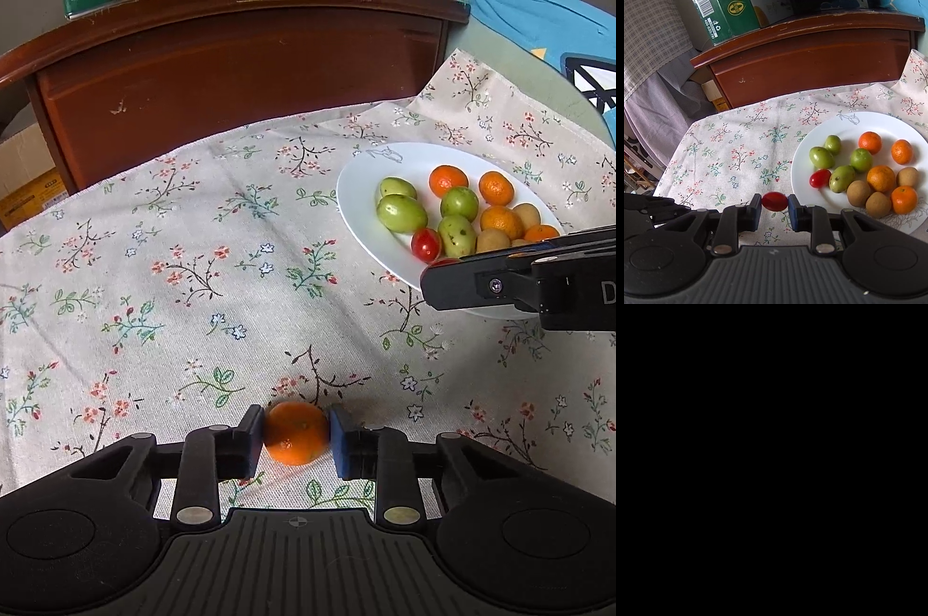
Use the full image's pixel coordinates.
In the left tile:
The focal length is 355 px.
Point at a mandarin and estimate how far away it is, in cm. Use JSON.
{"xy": [296, 432], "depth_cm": 13.9}
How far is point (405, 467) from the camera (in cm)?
8.0
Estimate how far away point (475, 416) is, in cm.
17.1
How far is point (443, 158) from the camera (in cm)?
29.4
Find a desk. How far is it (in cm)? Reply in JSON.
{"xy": [204, 304], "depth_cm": 21.0}
